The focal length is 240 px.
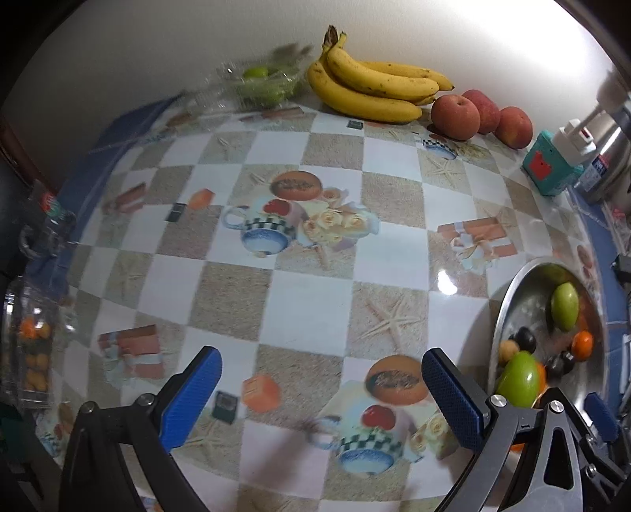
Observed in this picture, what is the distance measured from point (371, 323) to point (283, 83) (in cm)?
33.1

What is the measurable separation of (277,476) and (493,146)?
50.4cm

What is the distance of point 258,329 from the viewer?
0.18 m

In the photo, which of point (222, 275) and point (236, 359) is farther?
point (222, 275)

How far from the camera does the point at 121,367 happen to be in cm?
16.6

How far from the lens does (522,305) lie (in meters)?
0.18

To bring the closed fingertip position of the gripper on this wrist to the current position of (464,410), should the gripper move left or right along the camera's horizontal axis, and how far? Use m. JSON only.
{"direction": "right", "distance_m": 0.051}

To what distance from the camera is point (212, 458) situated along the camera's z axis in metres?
0.14

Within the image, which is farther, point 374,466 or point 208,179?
point 208,179

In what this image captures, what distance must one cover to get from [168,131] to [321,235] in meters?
0.34

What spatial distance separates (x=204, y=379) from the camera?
87mm

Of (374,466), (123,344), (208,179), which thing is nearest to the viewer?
(374,466)

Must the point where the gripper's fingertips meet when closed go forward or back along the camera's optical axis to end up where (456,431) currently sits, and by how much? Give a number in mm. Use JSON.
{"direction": "back", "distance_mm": 64}

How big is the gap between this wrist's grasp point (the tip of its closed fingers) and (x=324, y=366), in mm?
53

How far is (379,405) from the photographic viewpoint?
0.16 meters

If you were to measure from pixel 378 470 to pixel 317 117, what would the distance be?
0.40m

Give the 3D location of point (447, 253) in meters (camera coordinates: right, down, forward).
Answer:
(0.120, -0.023, 0.206)

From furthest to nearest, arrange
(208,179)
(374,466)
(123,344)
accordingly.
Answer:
(208,179) > (123,344) > (374,466)

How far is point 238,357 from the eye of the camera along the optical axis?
0.575ft

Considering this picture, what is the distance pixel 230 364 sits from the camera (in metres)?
0.17

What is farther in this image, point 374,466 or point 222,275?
point 222,275

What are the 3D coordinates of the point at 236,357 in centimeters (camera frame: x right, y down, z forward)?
(-6.5, 6.3, 17.5)

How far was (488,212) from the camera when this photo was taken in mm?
223

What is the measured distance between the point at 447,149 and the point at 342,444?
351 millimetres

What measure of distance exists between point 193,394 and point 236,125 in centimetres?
33.4

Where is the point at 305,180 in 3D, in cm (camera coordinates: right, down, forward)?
(-1.4, -10.0, 23.6)

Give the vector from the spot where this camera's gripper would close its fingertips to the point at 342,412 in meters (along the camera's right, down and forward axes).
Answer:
(0.017, 0.066, 0.028)
